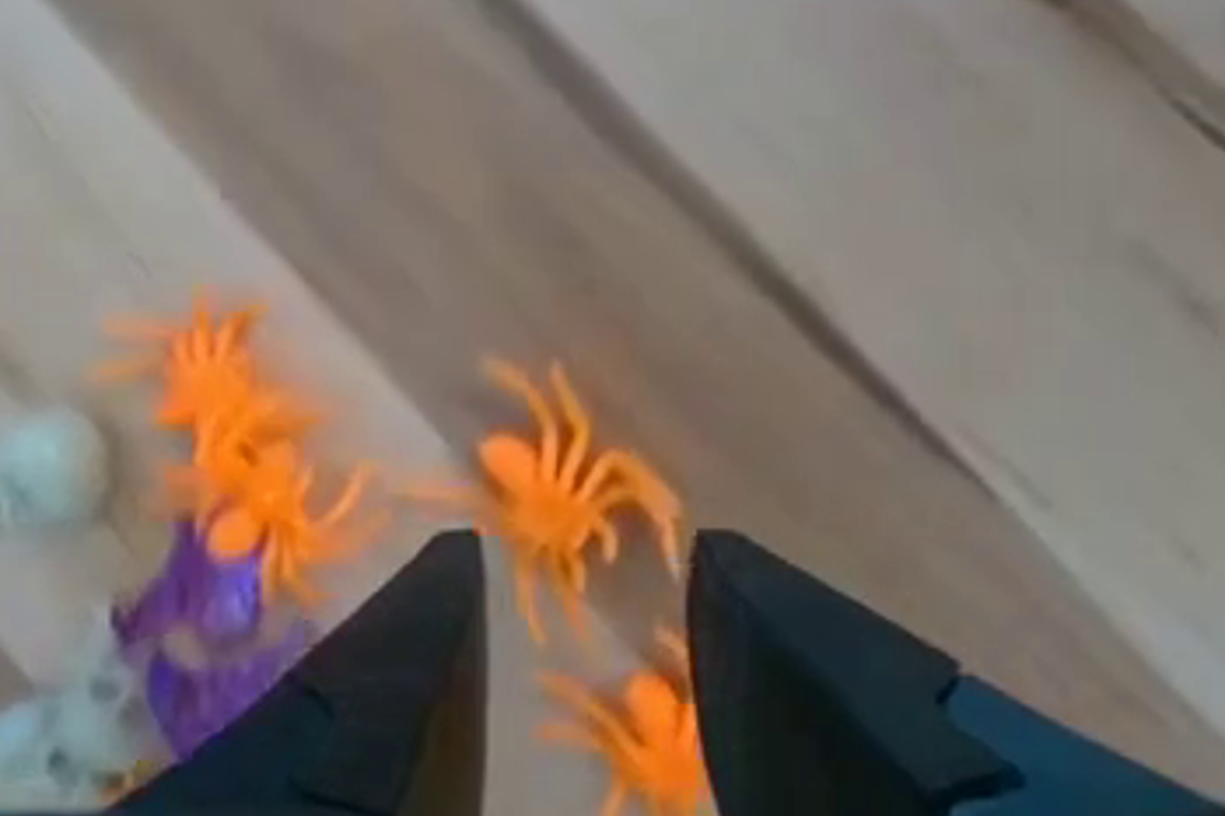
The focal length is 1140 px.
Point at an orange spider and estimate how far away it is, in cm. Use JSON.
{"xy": [547, 502], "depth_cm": 13.4}
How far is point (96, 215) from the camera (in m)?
0.150
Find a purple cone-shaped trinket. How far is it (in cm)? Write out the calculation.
Position in the image: (204, 593)
Edges: (156, 575), (244, 639)
Size in pixels = √((244 - 156)² + (639 - 575)²) = 109 px
Real size ≈ 1.6 cm
Distance from the camera = focal length · real size / size in pixels = 1140 · 1.6 / 109 = 16.7 cm
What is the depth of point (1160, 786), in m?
0.062
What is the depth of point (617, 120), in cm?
11.9
